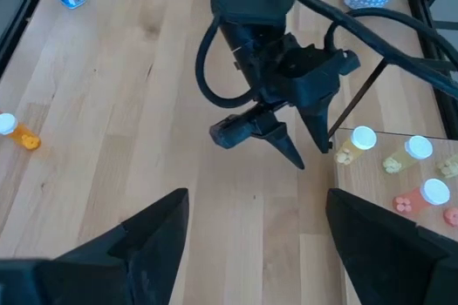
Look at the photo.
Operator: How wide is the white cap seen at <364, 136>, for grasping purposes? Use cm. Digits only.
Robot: 2.7
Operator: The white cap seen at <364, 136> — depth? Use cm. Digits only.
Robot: 31.5
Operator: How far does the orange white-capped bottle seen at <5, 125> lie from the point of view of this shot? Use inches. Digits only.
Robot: 13.6
